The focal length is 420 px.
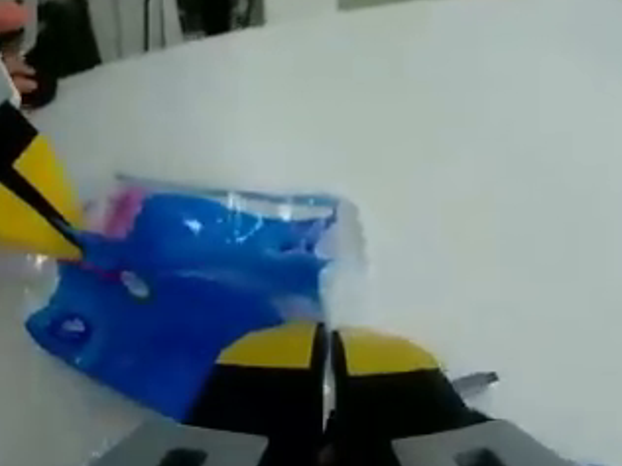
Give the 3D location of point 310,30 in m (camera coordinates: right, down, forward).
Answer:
(-0.002, -0.242, 0.459)

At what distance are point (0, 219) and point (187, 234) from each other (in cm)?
7.8

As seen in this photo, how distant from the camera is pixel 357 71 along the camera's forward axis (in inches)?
15.42

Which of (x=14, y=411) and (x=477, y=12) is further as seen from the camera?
(x=477, y=12)

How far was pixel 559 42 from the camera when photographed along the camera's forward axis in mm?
445

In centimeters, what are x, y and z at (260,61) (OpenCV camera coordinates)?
(-5.4, -17.8, 41.0)

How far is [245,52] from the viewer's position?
42.7cm

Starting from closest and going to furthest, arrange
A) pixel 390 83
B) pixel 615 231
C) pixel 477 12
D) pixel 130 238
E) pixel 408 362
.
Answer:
pixel 408 362 < pixel 130 238 < pixel 615 231 < pixel 390 83 < pixel 477 12

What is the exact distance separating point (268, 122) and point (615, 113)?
1.161 ft

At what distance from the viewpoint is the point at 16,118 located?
0.458 ft

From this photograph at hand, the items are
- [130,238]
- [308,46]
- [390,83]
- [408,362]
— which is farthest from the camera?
[308,46]

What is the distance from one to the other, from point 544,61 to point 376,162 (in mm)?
286

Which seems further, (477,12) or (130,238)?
(477,12)

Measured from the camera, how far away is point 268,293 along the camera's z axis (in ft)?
0.485

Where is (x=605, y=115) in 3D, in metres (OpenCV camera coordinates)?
(0.300, -0.104, 0.336)

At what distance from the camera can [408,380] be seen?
0.275 ft

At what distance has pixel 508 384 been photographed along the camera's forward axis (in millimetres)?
192

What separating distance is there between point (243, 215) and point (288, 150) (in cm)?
15.2

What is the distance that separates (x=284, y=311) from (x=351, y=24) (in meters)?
0.436

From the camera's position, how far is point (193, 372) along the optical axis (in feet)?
0.477

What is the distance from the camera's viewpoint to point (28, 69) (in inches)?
13.95

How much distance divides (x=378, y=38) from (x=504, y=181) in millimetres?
255
